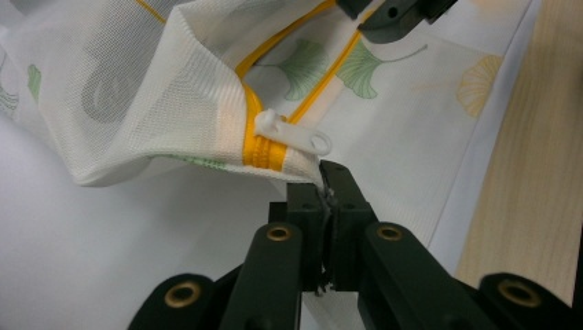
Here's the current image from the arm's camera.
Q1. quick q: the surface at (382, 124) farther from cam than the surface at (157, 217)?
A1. yep

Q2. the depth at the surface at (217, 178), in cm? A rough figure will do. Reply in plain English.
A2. I'd estimate 16 centimeters.

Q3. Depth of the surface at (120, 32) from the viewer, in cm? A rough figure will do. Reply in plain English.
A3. About 12 centimeters from the camera.

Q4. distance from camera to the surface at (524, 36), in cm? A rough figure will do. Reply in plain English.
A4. Looks like 21 centimeters.

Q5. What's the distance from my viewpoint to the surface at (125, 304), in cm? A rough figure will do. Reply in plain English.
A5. Close to 13 centimeters.

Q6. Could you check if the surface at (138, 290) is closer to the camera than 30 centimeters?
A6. yep

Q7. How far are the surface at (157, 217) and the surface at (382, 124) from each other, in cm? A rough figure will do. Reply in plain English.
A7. The distance is about 13 centimeters.

